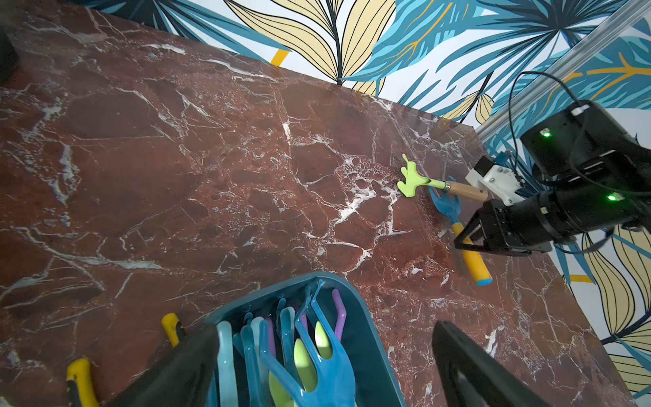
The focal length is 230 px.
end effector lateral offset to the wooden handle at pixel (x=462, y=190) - right: 24 cm
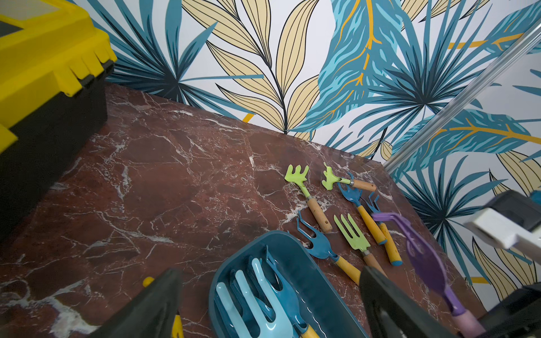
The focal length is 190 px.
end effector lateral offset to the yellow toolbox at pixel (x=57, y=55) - left: 25 cm
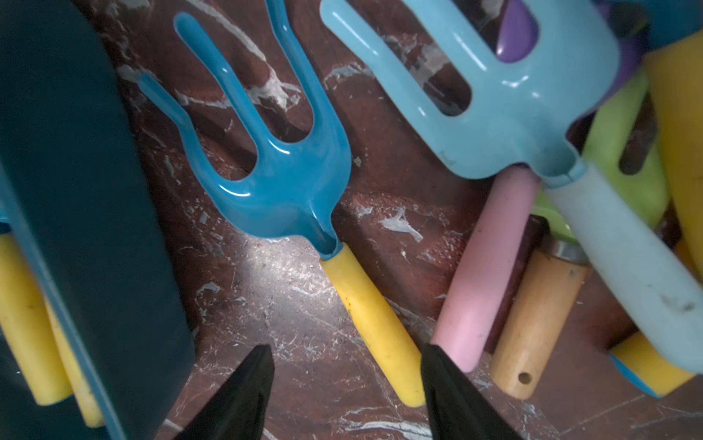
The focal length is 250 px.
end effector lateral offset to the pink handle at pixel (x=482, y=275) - right: 7 cm
